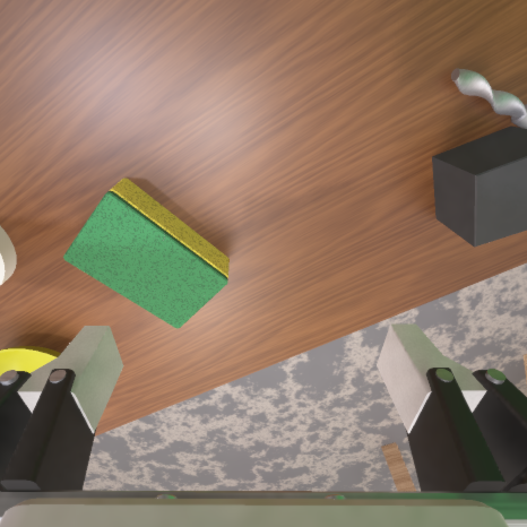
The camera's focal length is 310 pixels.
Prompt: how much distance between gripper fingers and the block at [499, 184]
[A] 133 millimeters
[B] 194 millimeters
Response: B

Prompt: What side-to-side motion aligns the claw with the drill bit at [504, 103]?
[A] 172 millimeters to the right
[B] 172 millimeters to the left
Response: A

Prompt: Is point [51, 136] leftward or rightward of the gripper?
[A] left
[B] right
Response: A

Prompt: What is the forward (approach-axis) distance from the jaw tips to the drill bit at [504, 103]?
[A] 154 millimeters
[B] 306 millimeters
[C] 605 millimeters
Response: A

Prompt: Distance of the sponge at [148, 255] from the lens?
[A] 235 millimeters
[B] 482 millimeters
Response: A

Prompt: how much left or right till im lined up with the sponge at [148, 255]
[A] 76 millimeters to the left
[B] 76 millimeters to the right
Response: A

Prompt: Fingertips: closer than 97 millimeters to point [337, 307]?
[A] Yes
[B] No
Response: B

